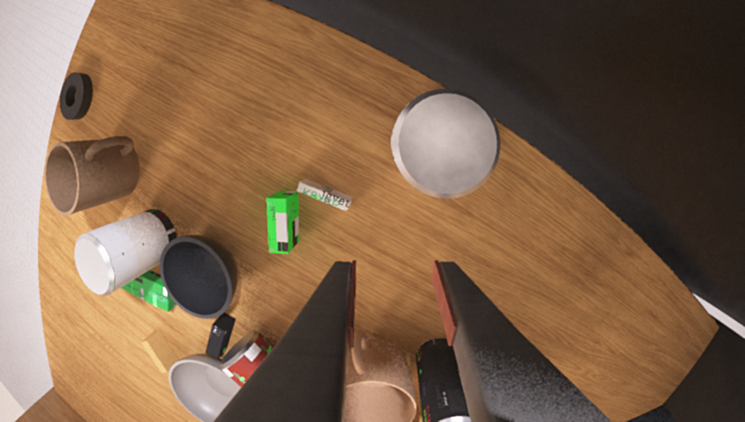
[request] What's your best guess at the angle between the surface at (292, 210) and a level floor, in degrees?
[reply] 90
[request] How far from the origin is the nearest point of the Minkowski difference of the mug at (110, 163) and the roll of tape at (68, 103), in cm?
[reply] 7
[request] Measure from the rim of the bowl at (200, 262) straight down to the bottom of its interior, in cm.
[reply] 4
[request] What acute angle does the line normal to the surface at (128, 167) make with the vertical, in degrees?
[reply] 88
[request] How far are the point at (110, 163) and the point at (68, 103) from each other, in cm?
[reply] 18
